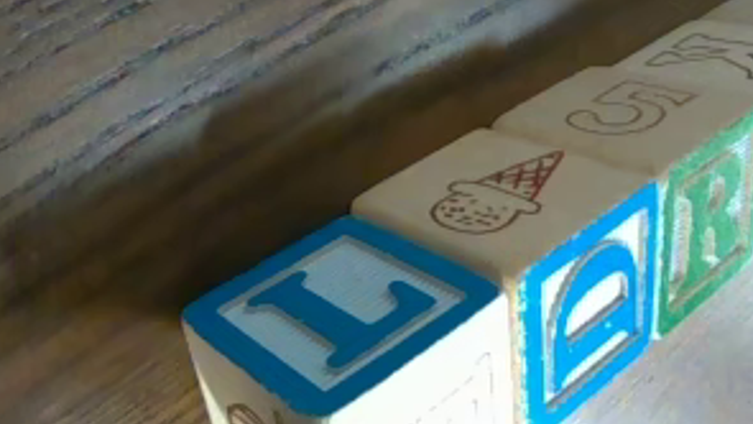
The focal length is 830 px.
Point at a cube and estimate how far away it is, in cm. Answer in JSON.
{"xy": [542, 218], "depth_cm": 10.8}
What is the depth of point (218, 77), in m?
0.102
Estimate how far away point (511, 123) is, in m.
0.132
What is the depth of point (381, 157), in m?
0.123
